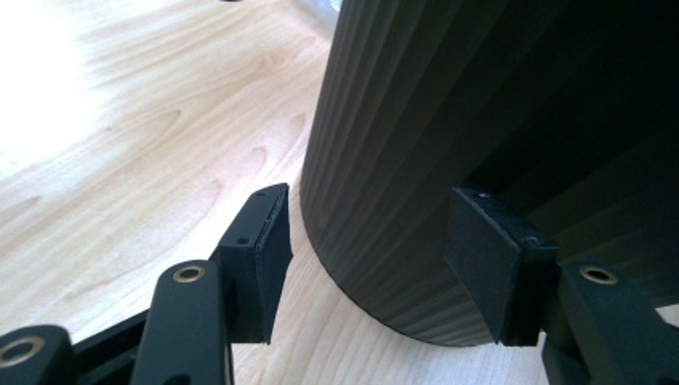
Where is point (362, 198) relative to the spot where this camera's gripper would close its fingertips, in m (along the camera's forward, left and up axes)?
(0.043, -0.001, 0.005)

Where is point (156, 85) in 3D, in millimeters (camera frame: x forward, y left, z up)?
(254, 135, 78)

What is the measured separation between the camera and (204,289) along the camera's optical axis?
64mm

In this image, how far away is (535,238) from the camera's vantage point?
72 mm

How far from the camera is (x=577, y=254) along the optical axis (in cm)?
9.0

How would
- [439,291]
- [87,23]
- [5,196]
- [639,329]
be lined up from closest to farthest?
[639,329]
[439,291]
[5,196]
[87,23]

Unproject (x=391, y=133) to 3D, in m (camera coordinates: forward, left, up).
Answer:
(0.128, -0.019, 0.022)

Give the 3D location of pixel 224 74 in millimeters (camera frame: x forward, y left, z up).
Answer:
(281, 93, 95)

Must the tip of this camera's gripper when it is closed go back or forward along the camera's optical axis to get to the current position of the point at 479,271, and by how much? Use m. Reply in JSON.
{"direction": "back", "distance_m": 0.029}

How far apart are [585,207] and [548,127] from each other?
23 mm

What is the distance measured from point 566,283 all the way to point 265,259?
0.198 ft

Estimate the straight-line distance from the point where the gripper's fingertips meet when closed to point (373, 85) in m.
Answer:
0.048

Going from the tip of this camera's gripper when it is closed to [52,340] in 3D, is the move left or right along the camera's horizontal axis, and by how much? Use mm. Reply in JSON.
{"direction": "left", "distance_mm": 54}

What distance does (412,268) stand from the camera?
6.19 inches

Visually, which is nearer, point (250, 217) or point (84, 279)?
point (250, 217)

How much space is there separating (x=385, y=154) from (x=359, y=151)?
1.6 cm

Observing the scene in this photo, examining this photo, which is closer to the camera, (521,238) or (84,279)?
(521,238)

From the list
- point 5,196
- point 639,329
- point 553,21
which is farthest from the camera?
point 5,196

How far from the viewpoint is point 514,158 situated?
0.314ft

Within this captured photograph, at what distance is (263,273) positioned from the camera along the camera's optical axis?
0.076 meters

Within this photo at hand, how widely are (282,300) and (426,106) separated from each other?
136 millimetres

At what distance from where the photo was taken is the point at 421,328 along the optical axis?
0.626ft

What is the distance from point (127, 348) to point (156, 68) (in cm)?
25.5

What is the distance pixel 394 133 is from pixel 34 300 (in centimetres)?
18.3

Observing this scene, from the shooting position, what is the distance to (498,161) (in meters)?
0.087

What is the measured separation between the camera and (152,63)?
265mm
